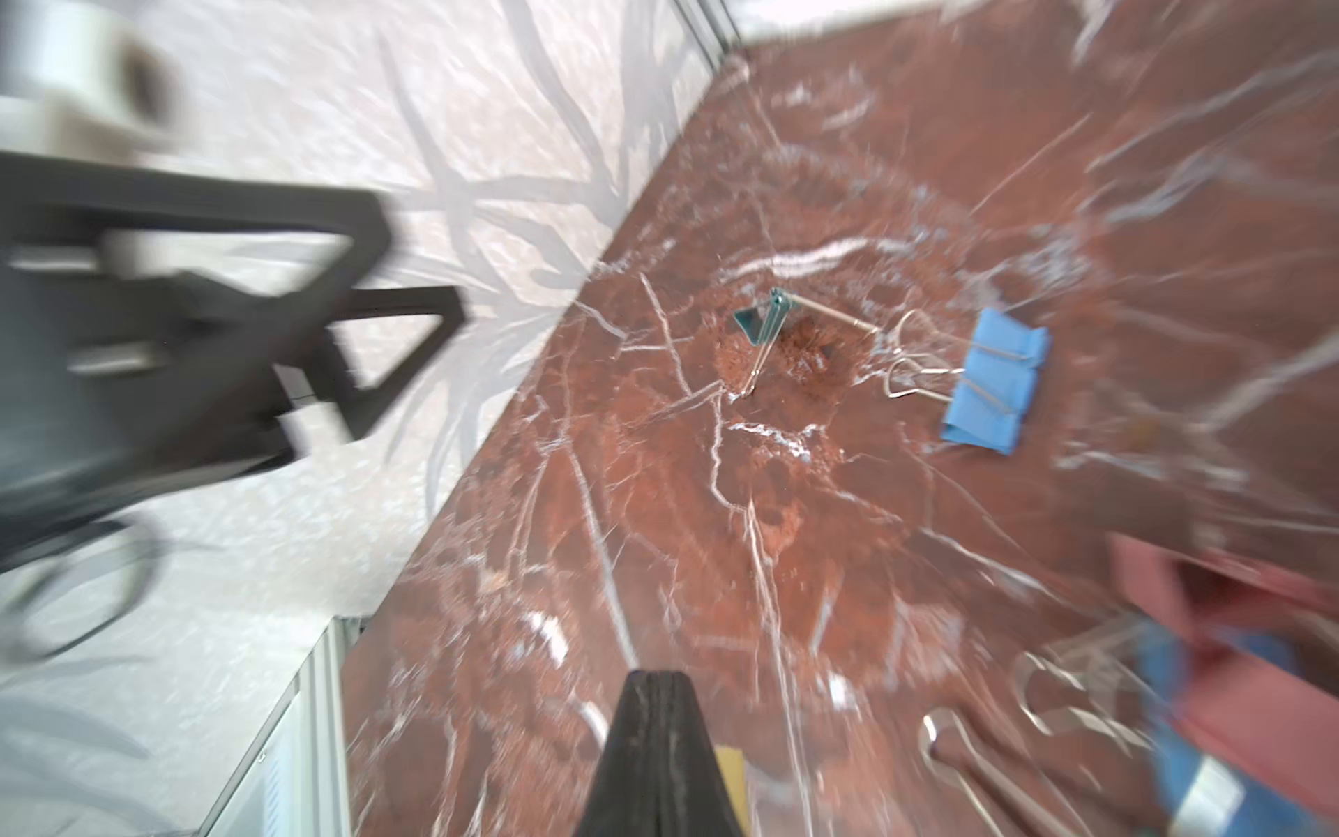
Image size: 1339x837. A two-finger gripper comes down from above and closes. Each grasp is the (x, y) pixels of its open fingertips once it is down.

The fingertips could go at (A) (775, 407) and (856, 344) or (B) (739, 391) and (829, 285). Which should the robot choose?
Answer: B

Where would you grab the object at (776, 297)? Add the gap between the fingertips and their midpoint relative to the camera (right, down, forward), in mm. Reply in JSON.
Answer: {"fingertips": [[742, 359], [810, 296]], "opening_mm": 48, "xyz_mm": [69, -49, 266]}

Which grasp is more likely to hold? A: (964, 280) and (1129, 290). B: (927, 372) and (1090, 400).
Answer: B

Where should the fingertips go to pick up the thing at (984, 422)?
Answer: [[978, 479], [1006, 303]]

